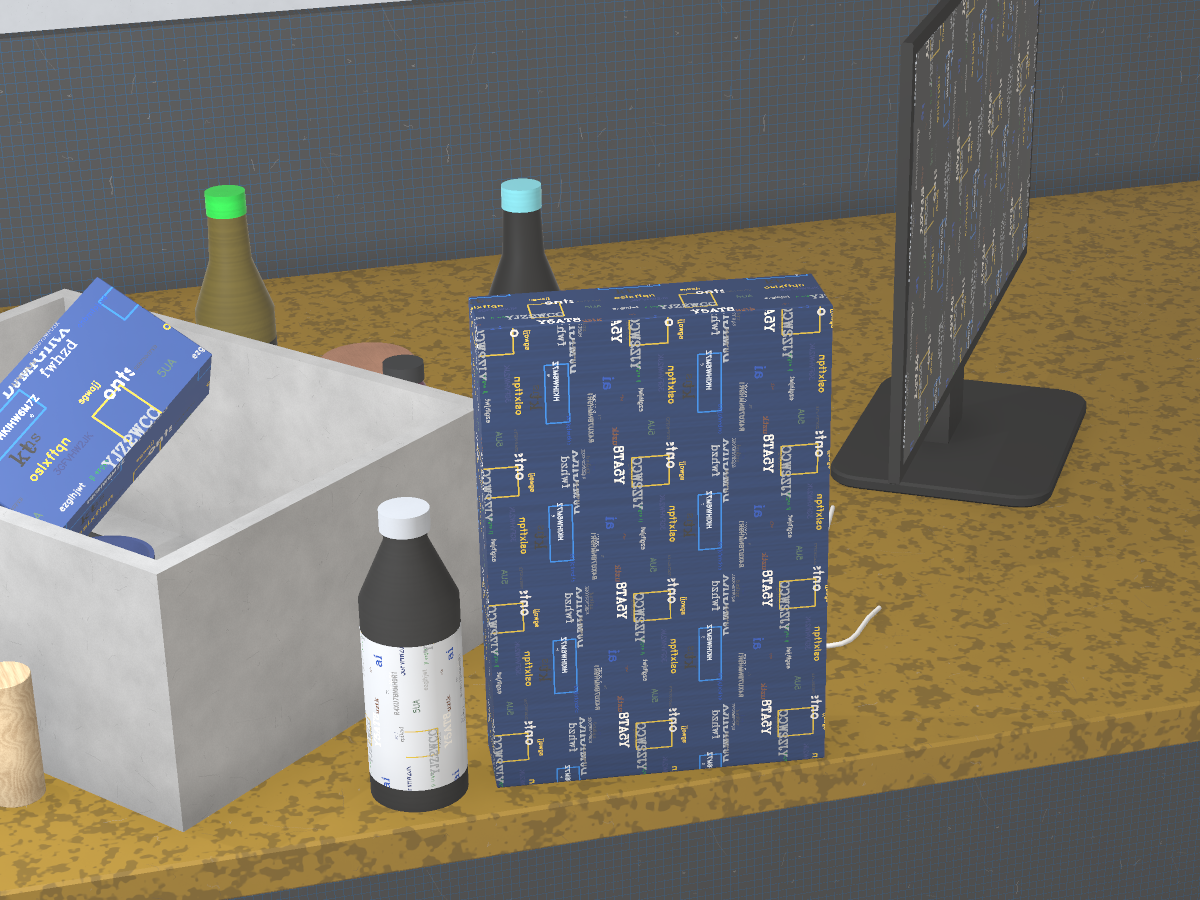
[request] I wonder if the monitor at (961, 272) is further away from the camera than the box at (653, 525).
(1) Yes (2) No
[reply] 1
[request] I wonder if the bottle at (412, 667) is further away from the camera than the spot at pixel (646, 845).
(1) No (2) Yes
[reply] 1
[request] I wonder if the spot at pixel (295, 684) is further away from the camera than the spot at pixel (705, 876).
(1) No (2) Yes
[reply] 1
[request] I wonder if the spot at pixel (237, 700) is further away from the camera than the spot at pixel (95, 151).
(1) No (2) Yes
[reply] 1
